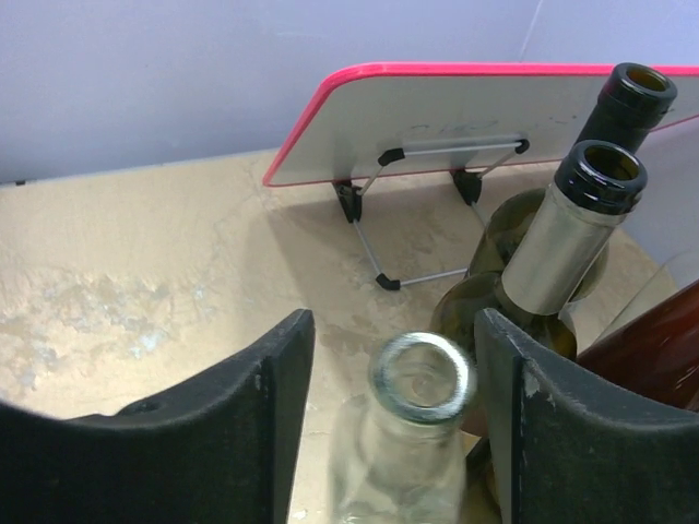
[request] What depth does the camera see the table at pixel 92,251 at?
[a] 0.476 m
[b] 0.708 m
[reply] a
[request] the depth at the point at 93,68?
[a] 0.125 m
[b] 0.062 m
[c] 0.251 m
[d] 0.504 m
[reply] d
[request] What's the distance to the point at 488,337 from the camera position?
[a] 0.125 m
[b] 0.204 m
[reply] a
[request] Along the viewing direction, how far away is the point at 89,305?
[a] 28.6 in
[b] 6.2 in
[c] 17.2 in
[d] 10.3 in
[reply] c
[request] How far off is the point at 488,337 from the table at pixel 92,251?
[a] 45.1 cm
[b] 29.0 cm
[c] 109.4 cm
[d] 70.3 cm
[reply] a
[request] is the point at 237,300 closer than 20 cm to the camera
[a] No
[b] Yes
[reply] a
